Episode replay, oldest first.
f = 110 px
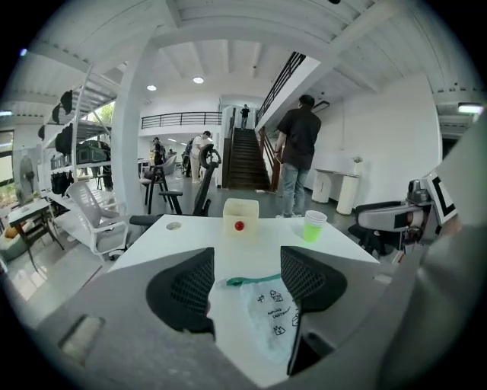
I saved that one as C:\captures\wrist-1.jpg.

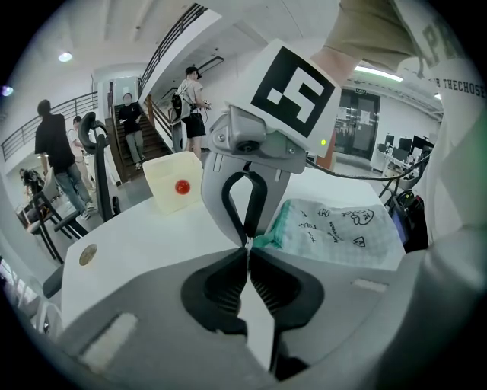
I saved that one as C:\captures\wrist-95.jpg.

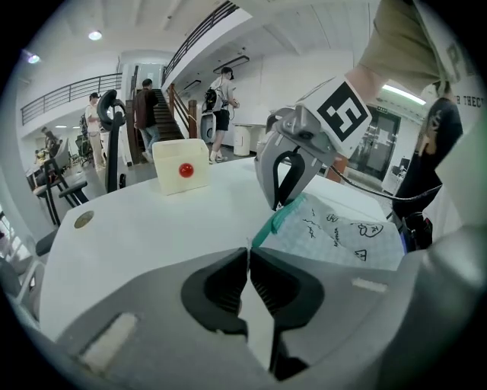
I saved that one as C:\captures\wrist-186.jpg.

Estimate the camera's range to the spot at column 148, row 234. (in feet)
The spot at column 148, row 234 sits about 0.4 feet away.

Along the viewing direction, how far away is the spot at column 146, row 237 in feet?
Depth: 0.4 feet.

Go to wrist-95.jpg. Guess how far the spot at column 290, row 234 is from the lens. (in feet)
It's 0.5 feet away.

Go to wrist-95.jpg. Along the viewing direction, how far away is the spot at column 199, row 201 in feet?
Close to 0.9 feet.

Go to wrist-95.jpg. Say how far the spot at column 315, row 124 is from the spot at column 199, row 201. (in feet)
0.9 feet

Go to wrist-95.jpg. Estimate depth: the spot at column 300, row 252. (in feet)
0.4 feet, roughly.

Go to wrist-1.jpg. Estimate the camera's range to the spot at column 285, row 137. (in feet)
About 4.0 feet.

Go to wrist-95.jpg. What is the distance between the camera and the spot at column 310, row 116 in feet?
It's roughly 0.3 feet from the lens.

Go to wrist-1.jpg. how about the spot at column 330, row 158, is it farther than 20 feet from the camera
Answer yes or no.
no

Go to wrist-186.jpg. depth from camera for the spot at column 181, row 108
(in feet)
Roughly 8.4 feet.

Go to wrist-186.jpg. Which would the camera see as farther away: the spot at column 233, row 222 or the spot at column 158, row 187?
Farther: the spot at column 158, row 187

